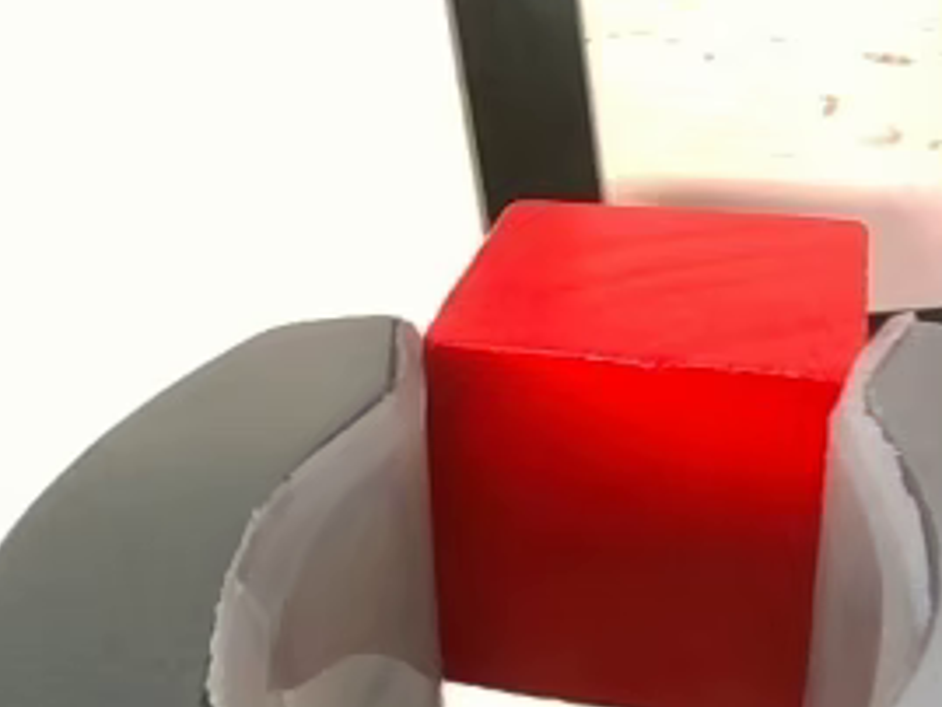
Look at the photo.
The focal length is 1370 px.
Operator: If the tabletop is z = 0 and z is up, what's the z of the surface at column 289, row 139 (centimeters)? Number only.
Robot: 0.0
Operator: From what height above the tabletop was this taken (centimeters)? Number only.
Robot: 18.6
